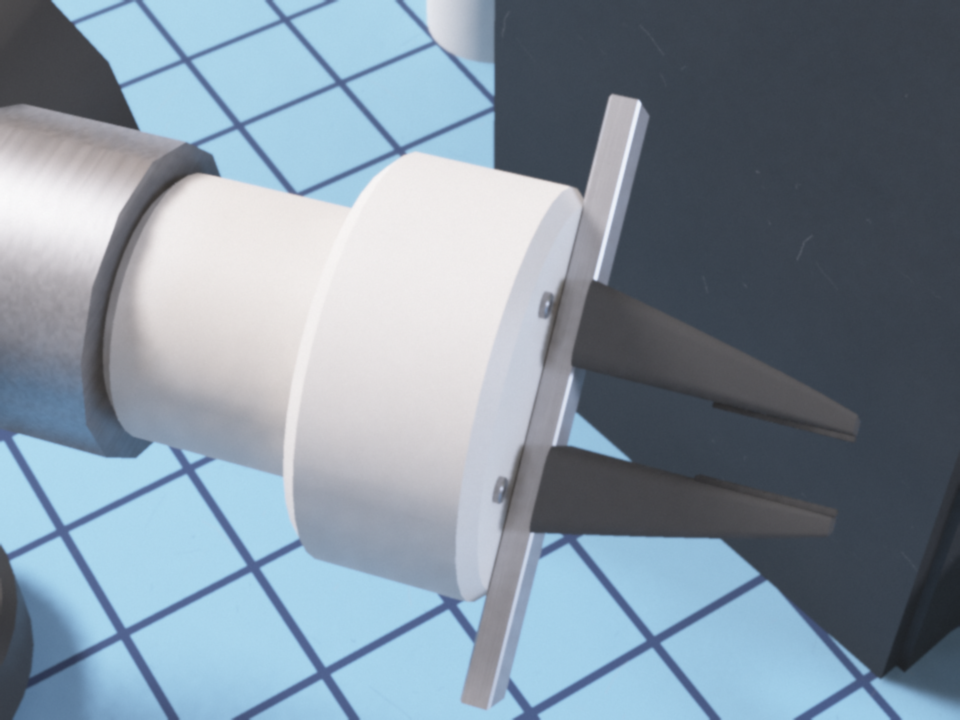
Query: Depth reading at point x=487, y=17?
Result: ~30.0 inches
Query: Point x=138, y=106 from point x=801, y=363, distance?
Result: ~13.9 inches
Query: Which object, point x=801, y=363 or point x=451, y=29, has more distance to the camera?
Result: point x=451, y=29
